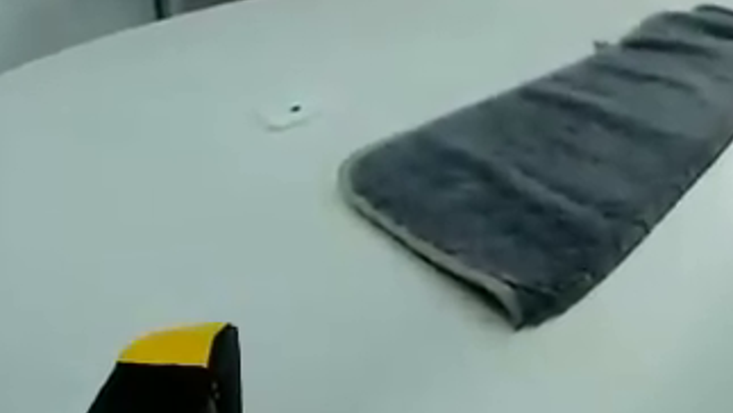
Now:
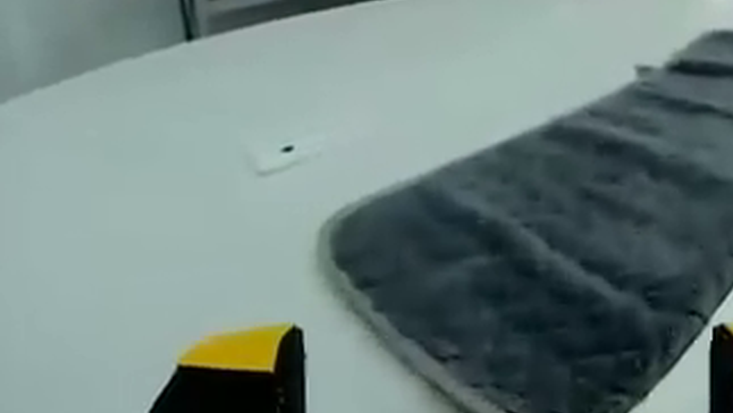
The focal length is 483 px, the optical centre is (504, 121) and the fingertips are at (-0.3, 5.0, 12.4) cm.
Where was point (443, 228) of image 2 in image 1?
[440, 163]
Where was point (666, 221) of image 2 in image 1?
[617, 160]
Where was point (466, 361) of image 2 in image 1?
[469, 252]
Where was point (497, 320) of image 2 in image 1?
[488, 225]
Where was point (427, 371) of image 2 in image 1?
[440, 260]
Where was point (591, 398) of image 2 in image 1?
[563, 274]
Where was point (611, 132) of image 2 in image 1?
[572, 95]
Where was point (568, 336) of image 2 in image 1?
[543, 235]
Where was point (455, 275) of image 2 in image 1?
[453, 196]
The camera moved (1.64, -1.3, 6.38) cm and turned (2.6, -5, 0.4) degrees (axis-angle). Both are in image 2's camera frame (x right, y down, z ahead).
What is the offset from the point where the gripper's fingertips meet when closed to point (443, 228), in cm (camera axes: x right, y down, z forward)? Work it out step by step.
Same point in image 1: (440, 163)
Lens distortion: small
With the camera's turn undone = (440, 163) rotated by (-2.6, 5, -0.4) degrees = (483, 185)
Shift in y = 185 - 228 = -43 px
Pixels from centre = 185 - 121 = 64 px
Depth = (focal length · move down - pixels from centre · move ahead) / shift = (483 · (-1.3) - 64 · 6.38) / (-43) = (-627.9 - 408.32) / (-43) = -1036.22 / (-43) = 24.1 cm
Right of the camera = (x - centre x) · depth / focal length = (443 - 504) · 24.1 / 483 = -3.0 cm
Down from the camera = (y - centre y) · depth / focal length = (228 - 121) · 24.1 / 483 = 5.3 cm
From the fingertips = (right, down, depth) - fingertips = (-3.0, 5.3, 24.1) - (-0.3, 5.0, 12.4) = (-2.7, 0.3, 11.7) cm
Would the fingertips close on that exact spot? no
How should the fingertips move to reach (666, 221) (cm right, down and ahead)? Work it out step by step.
Same point in image 1: (617, 160)
Lens distortion: too large to triangulate
Estimated depth ≈ 23.4 cm
Right of the camera ≈ 8.3 cm
Down from the camera ≈ 5.1 cm
From the fingertips = (right, down, depth) - fingertips = (8.3, 5.1, 23.4) - (-0.3, 5.0, 12.4) = (8.6, 0.1, 11.0) cm
Would the fingertips close on that exact spot? no
